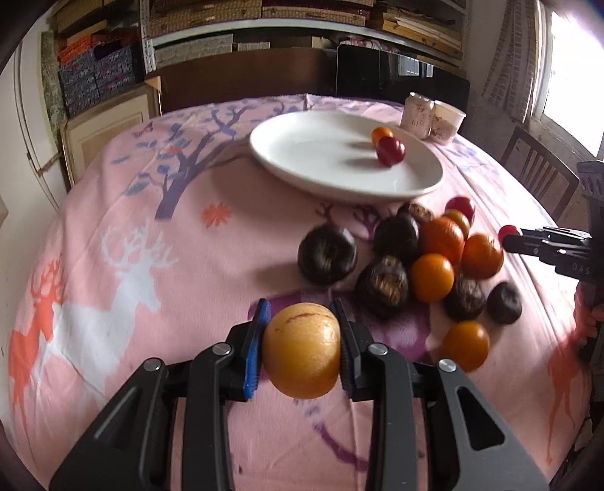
Prompt: What's the distance between the tan-yellow round fruit at (x=301, y=350) and the white plate at (x=302, y=178)?
Response: 156mm

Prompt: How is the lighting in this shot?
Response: Bright daylight comes in from a window on the right, which looks washed out, while the back of the room is darker.

Prompt: So how far is point (x=258, y=438) from the pink tablecloth at (x=132, y=234)?
Response: 214mm

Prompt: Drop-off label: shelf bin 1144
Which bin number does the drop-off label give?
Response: Bin 1144

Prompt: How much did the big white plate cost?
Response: The photo can't tell me that.

Prompt: How far away from the viewer does the white plate at (x=302, y=178) sit?
Response: 199mm

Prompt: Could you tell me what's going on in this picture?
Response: A black gripper holds a yellowish round fruit over a table with a pink deer-and-tree patterned cloth, where a pile of assorted fruit sits near a white plate and another gripper reaches in from the right.

